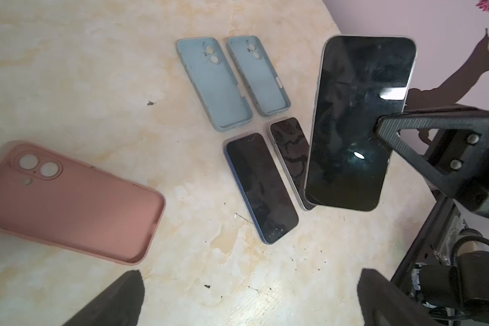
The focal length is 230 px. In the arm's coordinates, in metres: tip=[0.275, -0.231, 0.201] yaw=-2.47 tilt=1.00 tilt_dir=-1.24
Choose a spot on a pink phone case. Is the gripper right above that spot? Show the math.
Pink phone case: pixel (72, 207)
Spot straight below the gripper: (167, 277)
Error right in the image ≈ -0.103 m
Error up in the image ≈ 0.059 m
Image right, in the arm's axes = (cos(yaw), sin(yaw)) = (cos(-2.47), sin(-2.47)) = (-0.783, -0.622)
Image up, in the arm's axes = (-sin(yaw), cos(yaw)) = (0.622, -0.783)
Move = error right × image right + error up × image up = -0.103 × (-0.783, -0.622) + 0.059 × (0.622, -0.783) = (0.117, 0.018) m
Goal = tip + move = (0.275, -0.231) + (0.117, 0.018) = (0.392, -0.213) m
Distance to move = √(0.117² + 0.018²) = 0.118 m
Lined up (within 0.02 m)? 0.118 ≥ 0.02, so no
